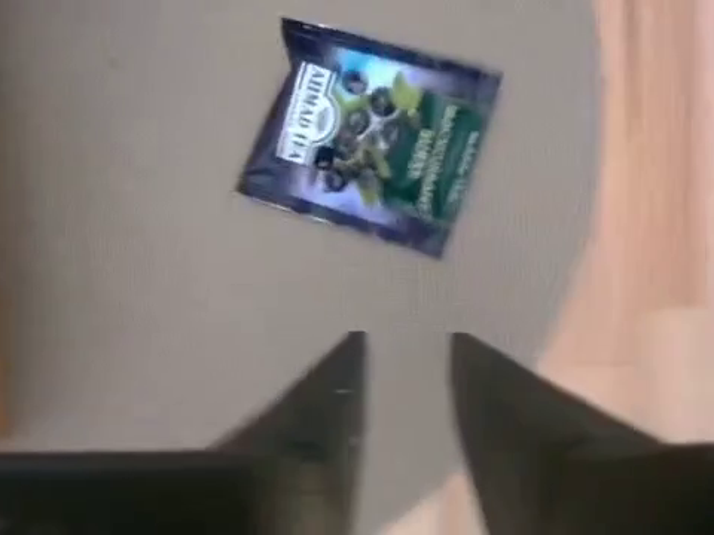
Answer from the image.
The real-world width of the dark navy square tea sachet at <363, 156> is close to 7 cm.
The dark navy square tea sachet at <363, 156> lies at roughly 17 cm from the camera.
